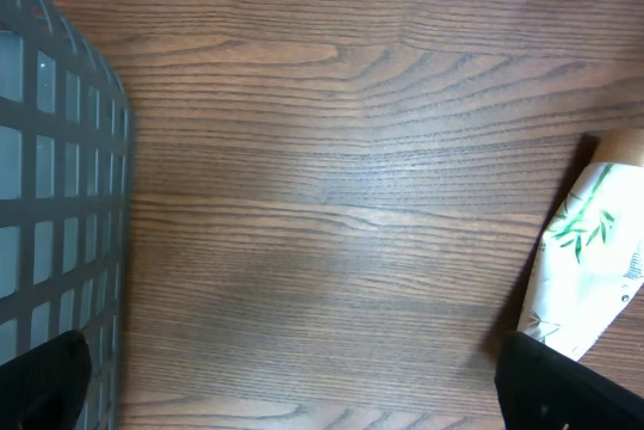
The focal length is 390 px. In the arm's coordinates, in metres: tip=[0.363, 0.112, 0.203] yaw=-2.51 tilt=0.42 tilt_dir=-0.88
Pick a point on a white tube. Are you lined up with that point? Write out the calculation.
White tube: pixel (600, 238)
Going straight down, the gripper lands at: (292, 250)
Offset right in the picture ~ 0.215 m
Offset up in the picture ~ 0.014 m
Picture right, in the arm's axes = (cos(yaw), sin(yaw)) = (cos(-2.51), sin(-2.51)) = (-0.807, -0.590)
Picture up, in the arm's axes = (-sin(yaw), cos(yaw)) = (0.590, -0.807)
Move = offset right * picture right + offset up * picture up = 0.215 * (-0.807, -0.590) + 0.014 * (0.590, -0.807) = (-0.165, -0.138) m
New position = tip + move = (0.363, 0.112) + (-0.165, -0.138) = (0.198, -0.026) m
Distance to move = sqrt((-0.165)**2 + (-0.138)**2) = 0.215 m
Lined up (within 0.02 m)? 0.215 >= 0.02, so no
